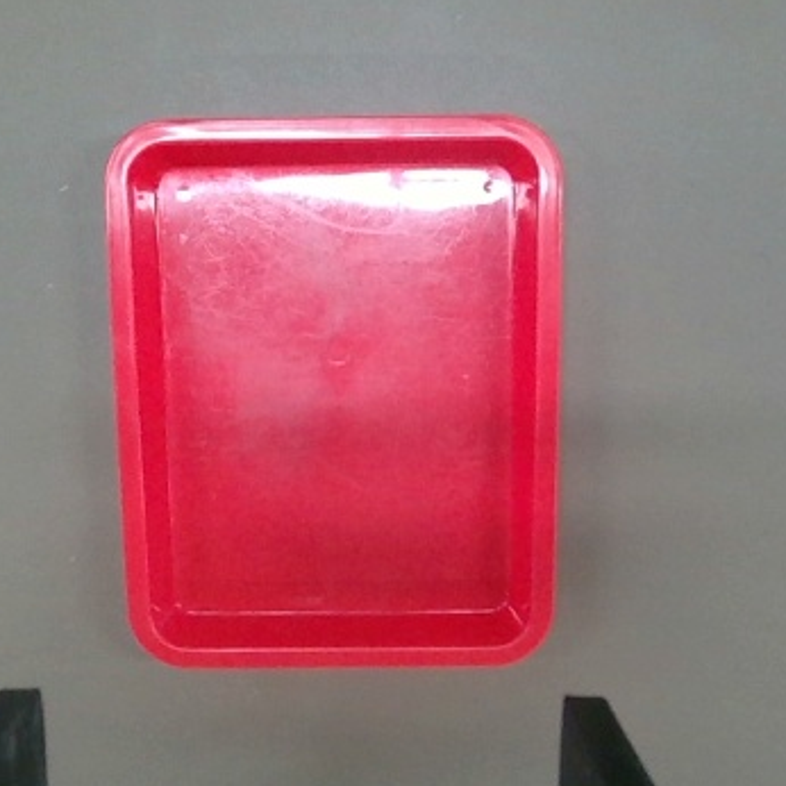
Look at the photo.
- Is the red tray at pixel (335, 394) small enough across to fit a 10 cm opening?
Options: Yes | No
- No
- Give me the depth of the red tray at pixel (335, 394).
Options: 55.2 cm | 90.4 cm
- 55.2 cm
